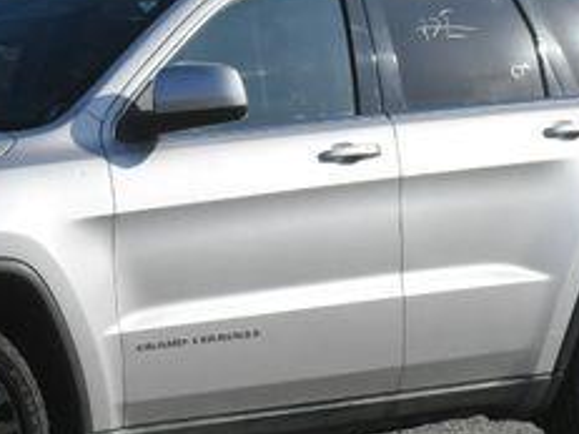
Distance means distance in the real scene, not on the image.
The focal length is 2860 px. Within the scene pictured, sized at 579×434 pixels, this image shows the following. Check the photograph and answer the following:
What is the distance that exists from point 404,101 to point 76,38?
1.05 m

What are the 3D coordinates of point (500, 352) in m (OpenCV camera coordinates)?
(0.64, 0.41, 8.79)

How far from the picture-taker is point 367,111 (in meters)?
8.57

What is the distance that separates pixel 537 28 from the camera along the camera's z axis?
9.26 m

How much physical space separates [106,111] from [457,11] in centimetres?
155

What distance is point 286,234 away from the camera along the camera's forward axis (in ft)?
26.8

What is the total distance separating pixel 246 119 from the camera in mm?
8282

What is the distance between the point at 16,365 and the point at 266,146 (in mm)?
1056

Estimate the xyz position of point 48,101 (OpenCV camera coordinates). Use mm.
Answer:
(-680, -326, 8078)

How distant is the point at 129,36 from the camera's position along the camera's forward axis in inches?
324

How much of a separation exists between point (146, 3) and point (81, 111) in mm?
603

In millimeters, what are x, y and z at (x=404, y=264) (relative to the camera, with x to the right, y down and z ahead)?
(339, 140, 8485)

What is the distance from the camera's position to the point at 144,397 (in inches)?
311

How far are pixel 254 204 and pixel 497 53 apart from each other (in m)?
1.34

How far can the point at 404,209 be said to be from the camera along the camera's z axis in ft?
27.9

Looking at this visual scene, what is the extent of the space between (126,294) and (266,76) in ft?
3.16

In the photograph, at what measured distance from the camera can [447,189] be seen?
28.3 feet

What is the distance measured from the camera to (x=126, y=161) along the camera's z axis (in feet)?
25.8
